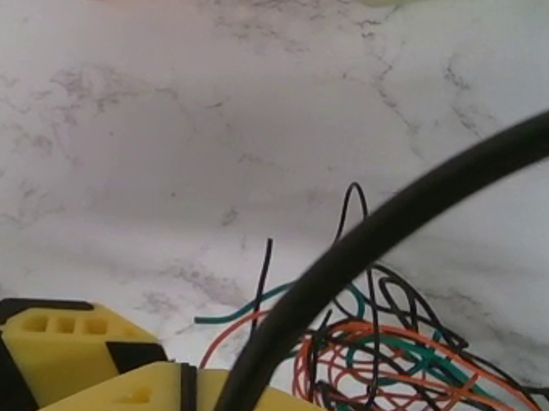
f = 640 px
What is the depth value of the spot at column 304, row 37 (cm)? 36.6
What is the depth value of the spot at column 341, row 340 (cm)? 32.7
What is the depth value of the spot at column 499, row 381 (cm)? 30.3
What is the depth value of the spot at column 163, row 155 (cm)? 41.8
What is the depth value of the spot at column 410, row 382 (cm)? 31.4
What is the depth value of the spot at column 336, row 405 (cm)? 33.6
